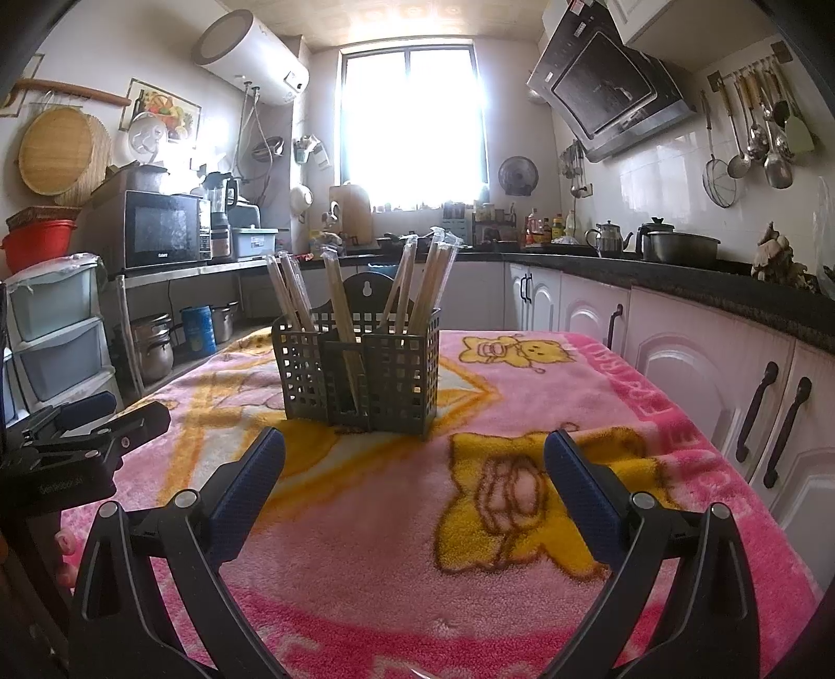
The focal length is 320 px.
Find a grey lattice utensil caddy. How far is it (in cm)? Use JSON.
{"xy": [398, 378], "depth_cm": 30.6}
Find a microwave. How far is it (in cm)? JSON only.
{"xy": [155, 230], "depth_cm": 76.3}
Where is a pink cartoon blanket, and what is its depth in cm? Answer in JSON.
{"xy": [390, 552], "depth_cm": 17.8}
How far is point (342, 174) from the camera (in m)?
2.21
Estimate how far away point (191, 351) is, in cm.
105.0
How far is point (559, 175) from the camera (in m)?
1.94
